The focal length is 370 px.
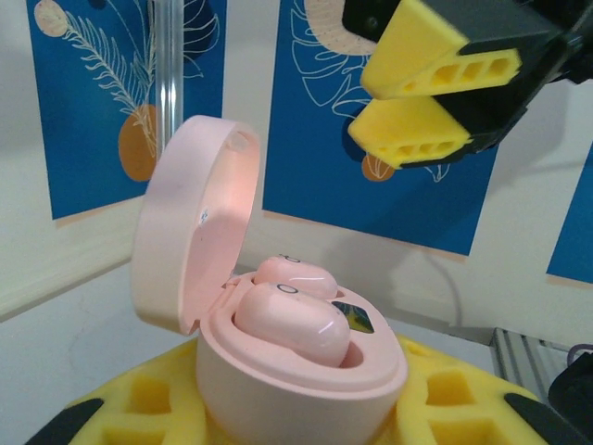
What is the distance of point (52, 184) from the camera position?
59.4cm

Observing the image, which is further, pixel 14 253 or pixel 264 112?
pixel 264 112

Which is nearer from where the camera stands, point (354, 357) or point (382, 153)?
point (354, 357)

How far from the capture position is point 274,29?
68.3cm

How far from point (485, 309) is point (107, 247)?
73.9cm

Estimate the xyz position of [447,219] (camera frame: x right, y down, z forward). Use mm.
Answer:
(271, -2, 653)

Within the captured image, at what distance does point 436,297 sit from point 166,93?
0.691 metres

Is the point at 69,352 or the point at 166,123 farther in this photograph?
the point at 166,123

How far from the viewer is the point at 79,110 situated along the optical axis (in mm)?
611

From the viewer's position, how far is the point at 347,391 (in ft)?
0.178

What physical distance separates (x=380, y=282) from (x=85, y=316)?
0.526 m

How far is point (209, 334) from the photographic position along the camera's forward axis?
6.3cm

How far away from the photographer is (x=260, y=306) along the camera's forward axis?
0.062 metres

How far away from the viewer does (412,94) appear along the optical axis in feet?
0.493

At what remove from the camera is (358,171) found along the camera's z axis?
2.269 ft

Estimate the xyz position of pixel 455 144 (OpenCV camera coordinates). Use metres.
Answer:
(0.084, -0.041, 0.193)

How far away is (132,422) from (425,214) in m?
0.663

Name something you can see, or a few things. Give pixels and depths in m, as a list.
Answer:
- lid [190, 223]: 0.060 m
- open pink charging case [279, 390]: 0.052 m
